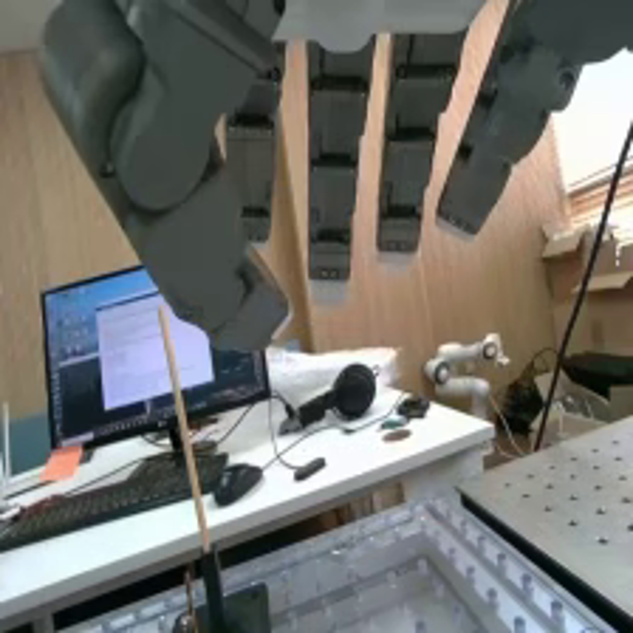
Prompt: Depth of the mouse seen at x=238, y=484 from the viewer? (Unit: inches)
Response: Approx. 27.1 inches.

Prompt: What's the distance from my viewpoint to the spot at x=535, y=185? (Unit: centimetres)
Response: Approx. 311.2 centimetres.

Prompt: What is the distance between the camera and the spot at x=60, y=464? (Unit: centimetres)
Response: Approx. 90.8 centimetres.

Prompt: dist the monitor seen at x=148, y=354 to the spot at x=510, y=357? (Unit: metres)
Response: Approx. 2.795 metres.

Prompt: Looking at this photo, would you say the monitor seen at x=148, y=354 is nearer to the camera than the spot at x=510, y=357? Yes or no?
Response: Yes.

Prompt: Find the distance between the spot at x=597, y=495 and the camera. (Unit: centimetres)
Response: Approx. 31.4 centimetres.

